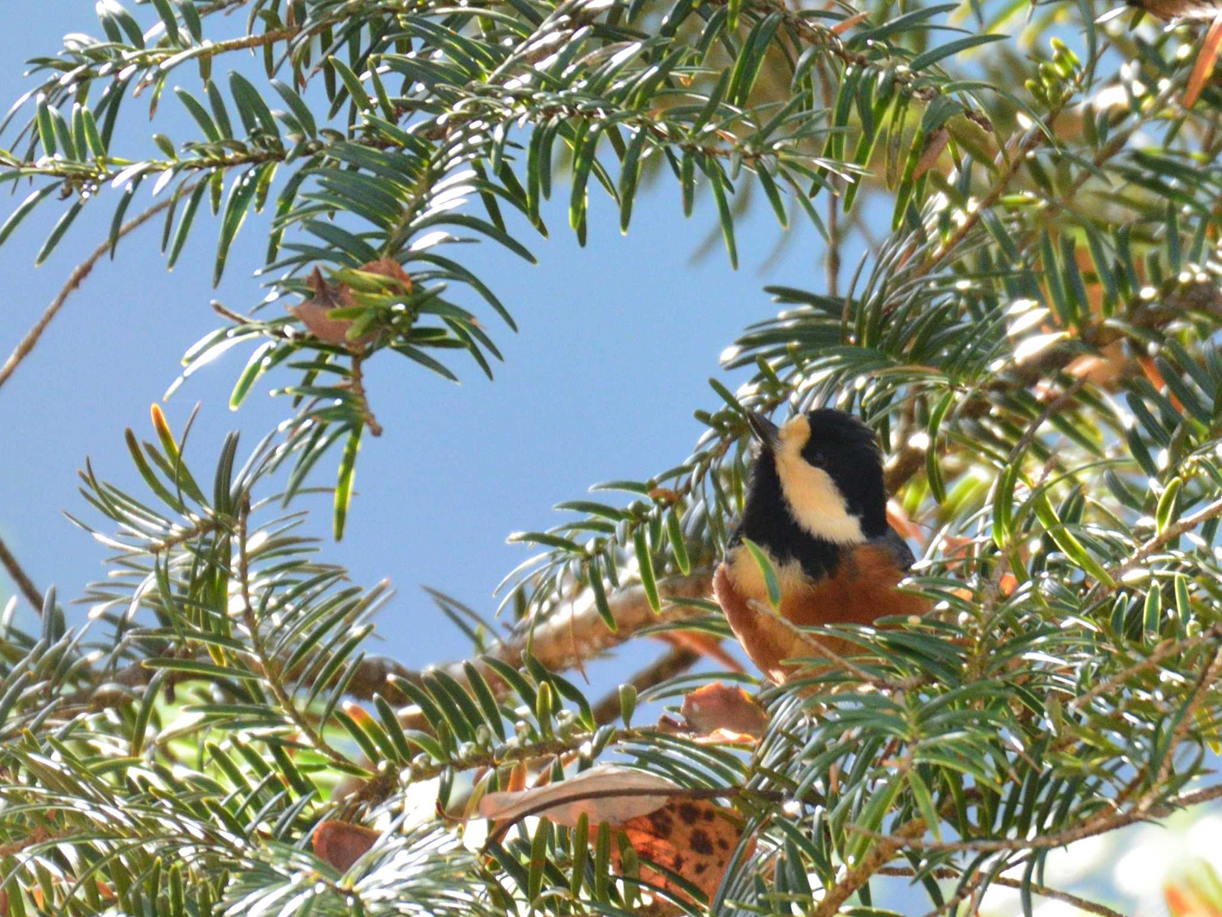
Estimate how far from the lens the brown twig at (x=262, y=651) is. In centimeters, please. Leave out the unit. 41.4
